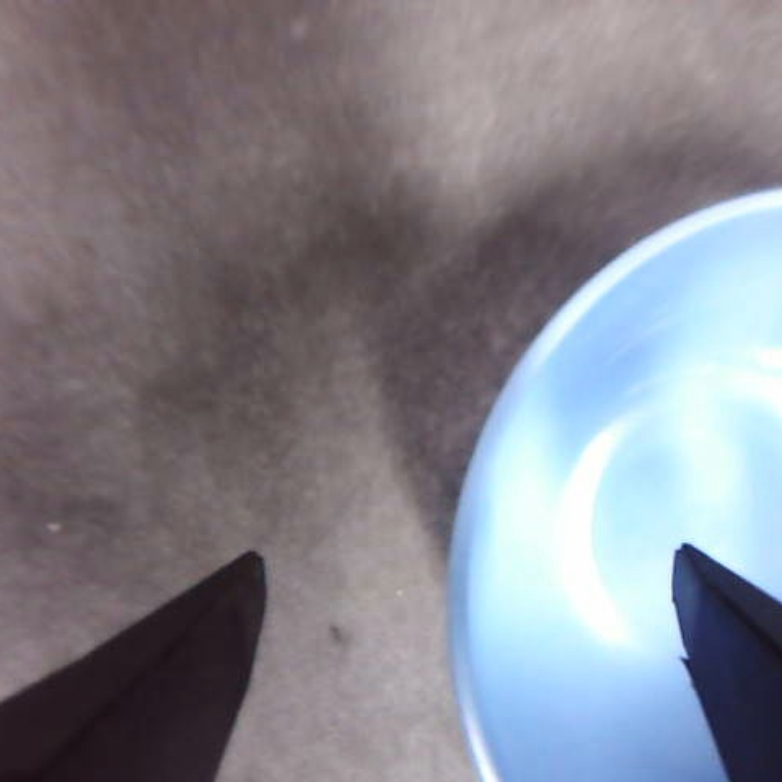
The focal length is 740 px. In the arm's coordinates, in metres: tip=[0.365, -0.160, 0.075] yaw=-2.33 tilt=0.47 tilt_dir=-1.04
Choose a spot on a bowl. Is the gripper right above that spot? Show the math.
Bowl: at (753, 491)
Going straight down, the gripper lands at: (477, 569)
Error right in the picture ≈ 0.069 m
Error up in the picture ≈ 0.010 m
Picture right, in the arm's axes = (cos(yaw), sin(yaw)) = (cos(-2.33), sin(-2.33)) = (-0.688, -0.725)
Picture up, in the arm's axes = (-sin(yaw), cos(yaw)) = (0.725, -0.688)
Move = error right · picture right + error up · picture up = 0.069 · (-0.688, -0.725) + 0.010 · (0.725, -0.688) = (-0.040, -0.057) m
Target = tip + move = (0.365, -0.160) + (-0.040, -0.057) = (0.325, -0.217) m
Length of the move = √((-0.040)² + (-0.057)²) = 0.070 m
Lined up (within 0.02 m)? 0.070 ≥ 0.02, so no
